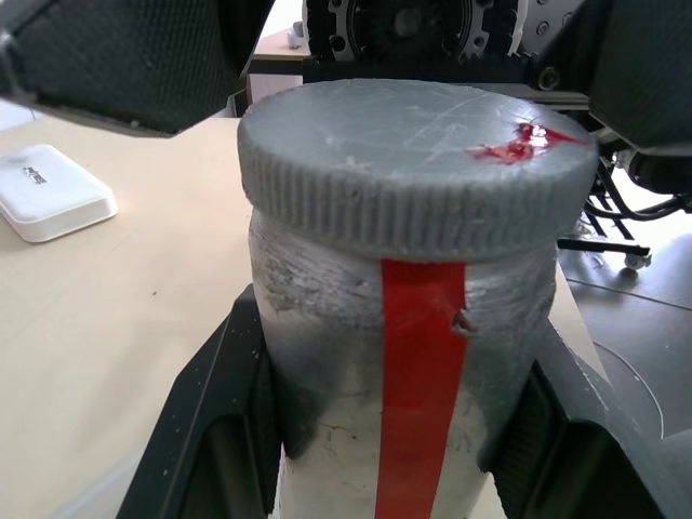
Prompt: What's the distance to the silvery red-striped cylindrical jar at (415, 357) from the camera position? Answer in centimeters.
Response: 5.6 cm

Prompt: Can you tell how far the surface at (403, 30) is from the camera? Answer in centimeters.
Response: 11.1 cm

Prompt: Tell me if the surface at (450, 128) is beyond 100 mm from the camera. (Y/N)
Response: N

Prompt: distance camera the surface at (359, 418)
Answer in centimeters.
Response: 6.1 cm

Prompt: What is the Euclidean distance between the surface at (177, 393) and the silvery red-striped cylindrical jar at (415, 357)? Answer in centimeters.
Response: 3.5 cm

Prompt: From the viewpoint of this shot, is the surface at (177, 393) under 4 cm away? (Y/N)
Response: N

